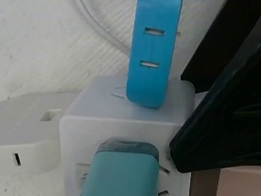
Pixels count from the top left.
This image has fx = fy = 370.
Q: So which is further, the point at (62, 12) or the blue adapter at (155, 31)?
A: The more distant is the point at (62, 12).
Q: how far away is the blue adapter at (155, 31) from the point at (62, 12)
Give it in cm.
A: roughly 11 centimeters
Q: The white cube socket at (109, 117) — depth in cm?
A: It's about 16 centimeters away.
